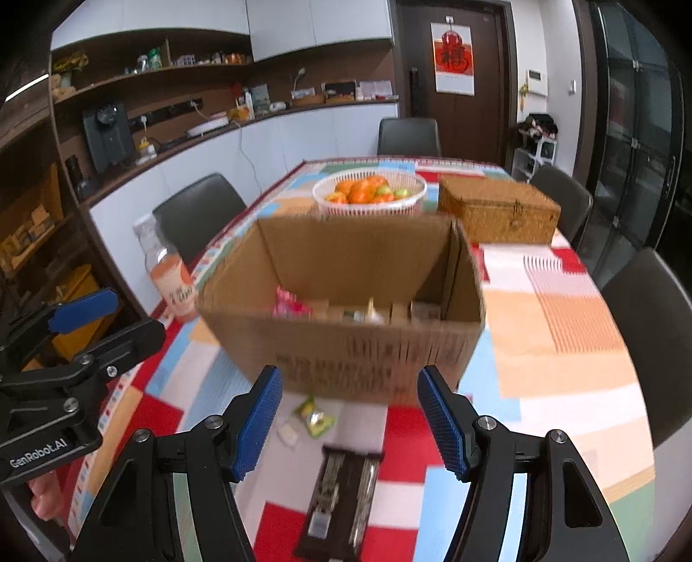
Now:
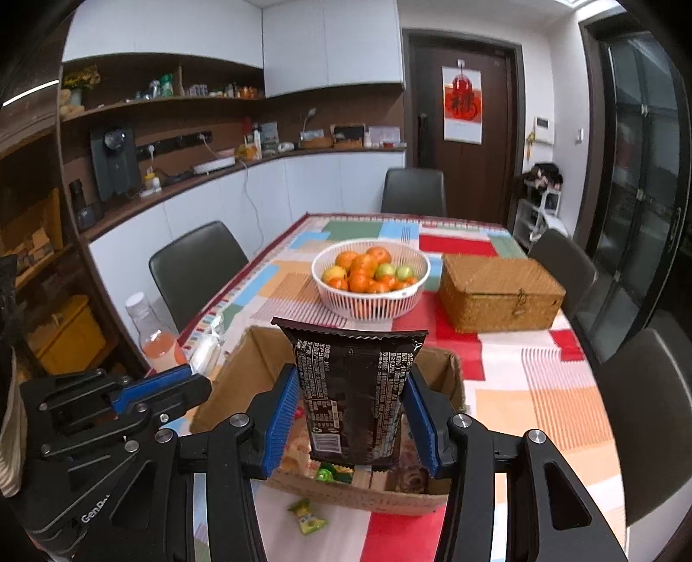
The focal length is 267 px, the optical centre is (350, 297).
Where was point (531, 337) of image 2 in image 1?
[532, 250]
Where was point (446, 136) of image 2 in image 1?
[439, 89]
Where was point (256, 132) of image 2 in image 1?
[247, 94]
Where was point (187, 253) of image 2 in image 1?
[187, 204]
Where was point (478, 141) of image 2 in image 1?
[471, 92]
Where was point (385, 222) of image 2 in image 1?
[381, 162]
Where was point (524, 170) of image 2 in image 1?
[519, 120]
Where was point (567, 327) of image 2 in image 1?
[566, 245]
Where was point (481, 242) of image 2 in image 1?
[476, 176]
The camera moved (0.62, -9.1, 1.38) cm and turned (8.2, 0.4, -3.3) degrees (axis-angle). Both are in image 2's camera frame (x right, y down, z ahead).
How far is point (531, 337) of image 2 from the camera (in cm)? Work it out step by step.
Match in image 1: (532, 250)
Lens distortion: too large to triangulate
Depth by eye: about 44.7 cm
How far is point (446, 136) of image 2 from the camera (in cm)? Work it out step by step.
Match in image 1: (439, 89)
Lens distortion: too large to triangulate
Depth by eye: about 181.9 cm
